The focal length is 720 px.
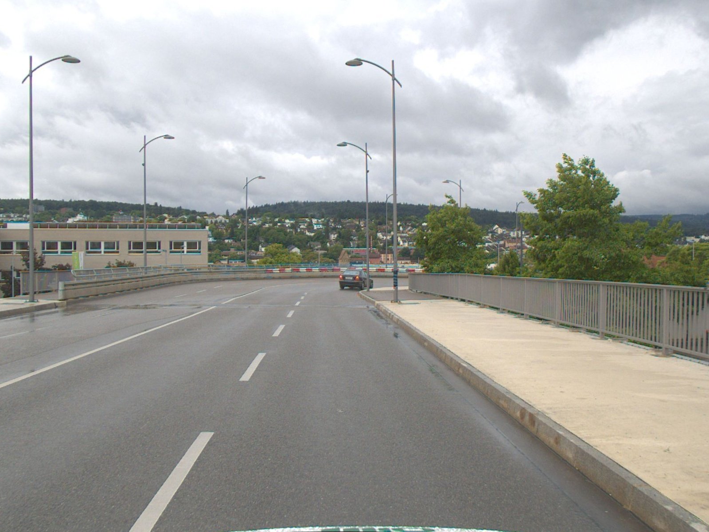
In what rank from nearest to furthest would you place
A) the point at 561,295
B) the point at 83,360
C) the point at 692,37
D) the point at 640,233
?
1. the point at 692,37
2. the point at 83,360
3. the point at 561,295
4. the point at 640,233

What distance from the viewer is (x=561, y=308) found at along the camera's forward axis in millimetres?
15508

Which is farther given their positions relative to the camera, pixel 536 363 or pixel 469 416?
pixel 536 363

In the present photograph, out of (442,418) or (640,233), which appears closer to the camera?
(442,418)

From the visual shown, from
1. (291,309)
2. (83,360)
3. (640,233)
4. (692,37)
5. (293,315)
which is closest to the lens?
(692,37)

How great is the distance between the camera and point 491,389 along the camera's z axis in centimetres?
866

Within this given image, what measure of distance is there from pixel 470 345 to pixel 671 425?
6.18 m

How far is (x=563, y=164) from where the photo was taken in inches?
1169

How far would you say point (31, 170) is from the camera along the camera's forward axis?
84.8ft

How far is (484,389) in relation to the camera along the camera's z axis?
8.94 meters

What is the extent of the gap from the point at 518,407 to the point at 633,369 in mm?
2456

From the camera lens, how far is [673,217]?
28241mm

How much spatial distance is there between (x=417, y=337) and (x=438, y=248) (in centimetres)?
2359

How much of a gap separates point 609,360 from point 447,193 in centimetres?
2944

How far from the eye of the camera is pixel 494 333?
45.7 ft

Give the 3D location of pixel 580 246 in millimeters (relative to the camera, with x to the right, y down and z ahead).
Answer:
(8770, -710, 27992)

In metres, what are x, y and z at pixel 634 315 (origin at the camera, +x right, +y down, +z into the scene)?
(4.61, 0.78, 11.87)

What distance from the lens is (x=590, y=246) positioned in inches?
1102

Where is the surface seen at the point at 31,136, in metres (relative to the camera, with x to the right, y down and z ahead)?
(-11.81, -4.50, 25.93)

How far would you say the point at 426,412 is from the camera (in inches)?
299

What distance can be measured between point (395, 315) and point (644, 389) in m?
13.0

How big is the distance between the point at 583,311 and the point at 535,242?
15259 mm
